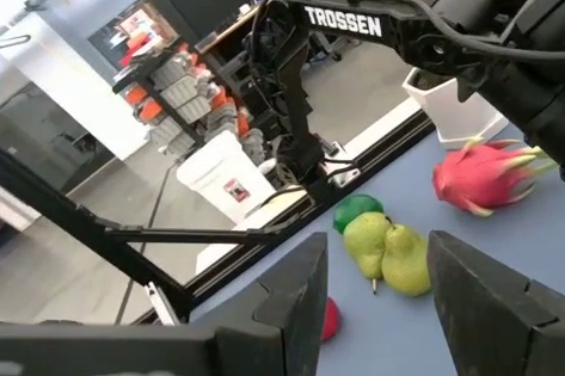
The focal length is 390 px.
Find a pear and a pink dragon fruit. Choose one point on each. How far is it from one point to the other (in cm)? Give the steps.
Pear: pixel (405, 267), depth ≈ 47.6 cm
Pink dragon fruit: pixel (485, 173), depth ≈ 49.5 cm
Difference across the image ≈ 15.8 cm
Depth difference = 49.5 - 47.6 = 1.9 cm
Straight-line distance = sqrt(difference across the image^2 + depth difference^2) = sqrt(15.8^2 + 1.9^2) = 15.9 cm
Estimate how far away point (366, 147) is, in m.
0.852
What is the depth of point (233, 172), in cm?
243.5
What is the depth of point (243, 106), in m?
3.676
